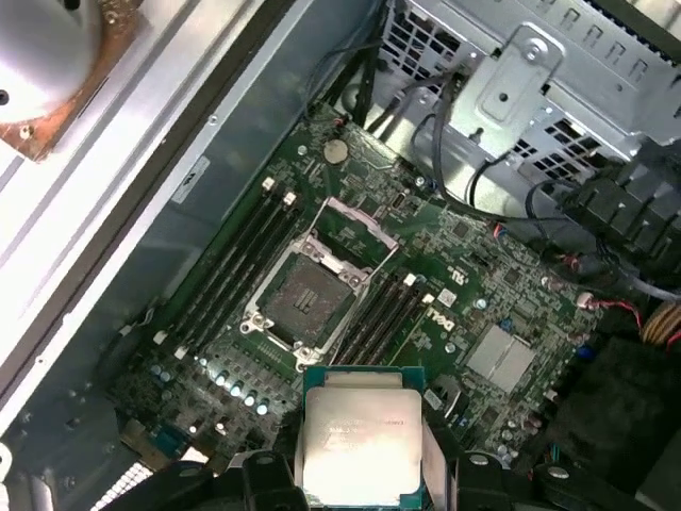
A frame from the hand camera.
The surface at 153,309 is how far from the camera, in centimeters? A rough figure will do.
Around 33 cm.
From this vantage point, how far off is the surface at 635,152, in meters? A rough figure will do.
It's about 0.28 m away.
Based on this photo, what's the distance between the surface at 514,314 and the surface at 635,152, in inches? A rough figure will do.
Somewhere around 6 in.
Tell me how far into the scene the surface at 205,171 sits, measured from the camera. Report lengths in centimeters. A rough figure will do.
Approximately 25 cm.
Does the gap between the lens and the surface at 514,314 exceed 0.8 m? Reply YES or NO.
NO.
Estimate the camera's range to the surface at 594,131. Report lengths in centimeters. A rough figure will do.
That's 28 cm.
